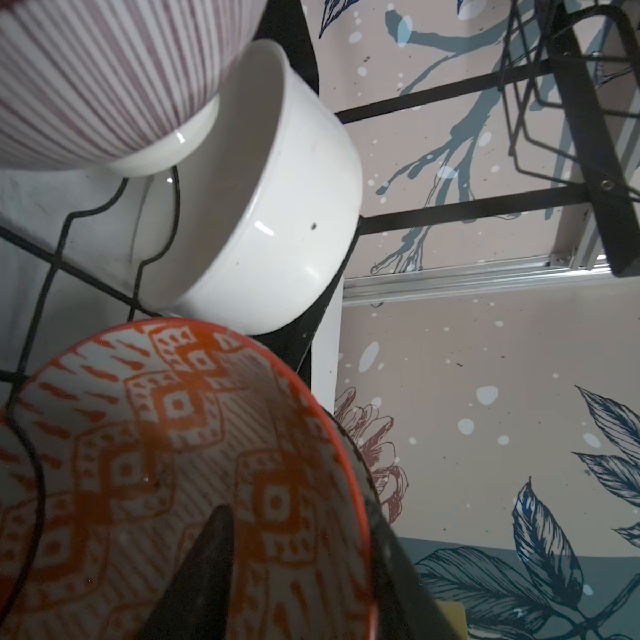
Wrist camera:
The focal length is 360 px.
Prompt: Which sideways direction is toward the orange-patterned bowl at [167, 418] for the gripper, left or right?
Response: Left

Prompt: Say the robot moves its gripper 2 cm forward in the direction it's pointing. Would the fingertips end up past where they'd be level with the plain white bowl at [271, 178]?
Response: No

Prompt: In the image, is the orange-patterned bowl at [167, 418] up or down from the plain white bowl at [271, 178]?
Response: Down

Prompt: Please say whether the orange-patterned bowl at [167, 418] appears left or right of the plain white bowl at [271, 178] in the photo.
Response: Left

